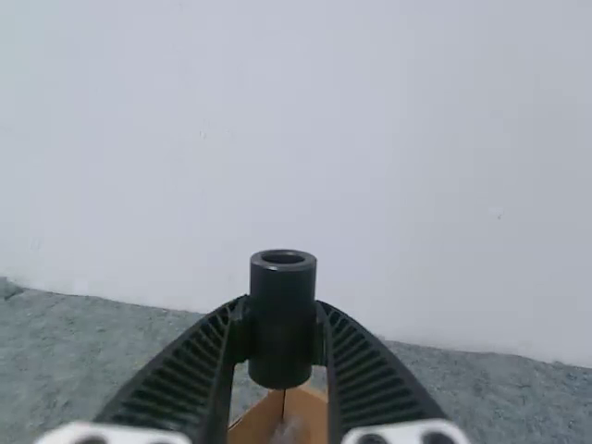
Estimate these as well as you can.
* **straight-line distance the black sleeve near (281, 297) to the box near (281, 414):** 0.222 metres
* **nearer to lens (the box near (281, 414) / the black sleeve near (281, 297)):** the black sleeve
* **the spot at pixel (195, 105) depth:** 0.398 metres
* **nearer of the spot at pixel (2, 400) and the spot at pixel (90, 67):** the spot at pixel (2, 400)
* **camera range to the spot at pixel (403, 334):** 0.430 metres
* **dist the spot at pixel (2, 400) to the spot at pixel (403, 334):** 0.361 metres
